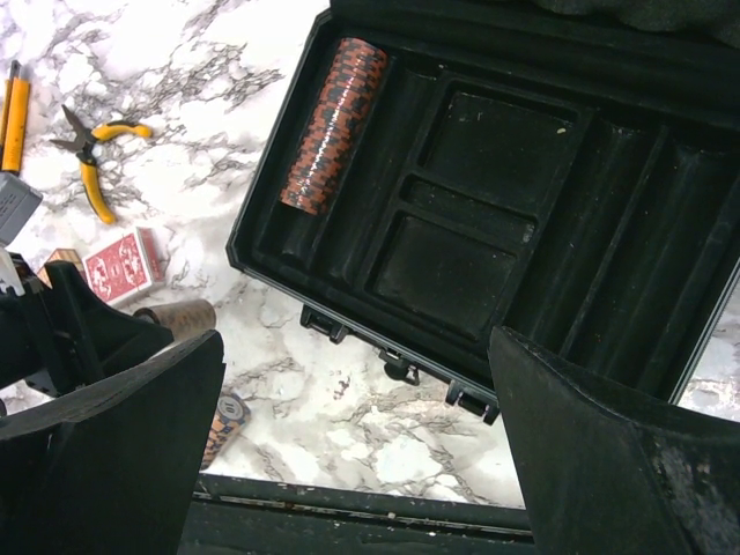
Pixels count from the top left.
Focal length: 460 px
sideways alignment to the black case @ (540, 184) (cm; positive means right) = 13
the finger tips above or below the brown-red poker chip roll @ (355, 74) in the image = below
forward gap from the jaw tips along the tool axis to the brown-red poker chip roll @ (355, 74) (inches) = 10
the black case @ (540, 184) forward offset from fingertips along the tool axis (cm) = 18
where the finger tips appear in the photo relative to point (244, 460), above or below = above
